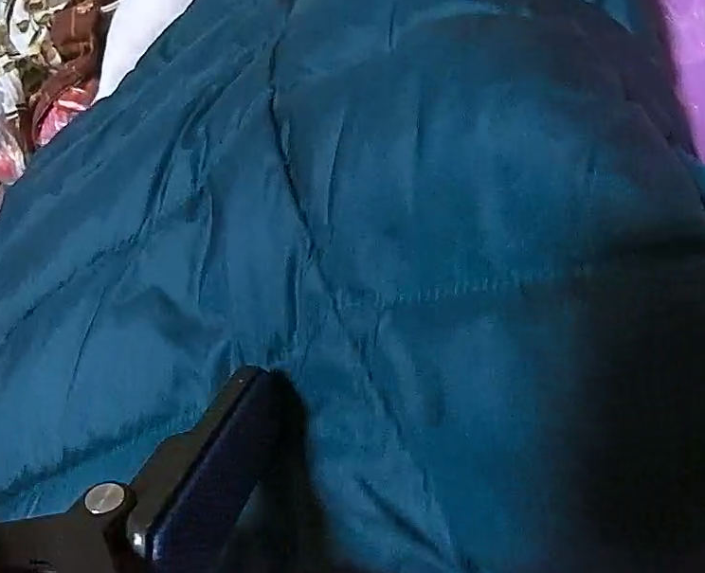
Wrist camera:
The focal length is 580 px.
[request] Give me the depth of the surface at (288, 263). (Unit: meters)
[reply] 0.118
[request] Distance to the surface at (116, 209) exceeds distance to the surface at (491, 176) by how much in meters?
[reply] 0.079
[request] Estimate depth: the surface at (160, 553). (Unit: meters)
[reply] 0.075
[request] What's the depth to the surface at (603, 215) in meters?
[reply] 0.080
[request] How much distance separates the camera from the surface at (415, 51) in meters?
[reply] 0.111
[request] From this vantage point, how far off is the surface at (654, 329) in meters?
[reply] 0.074
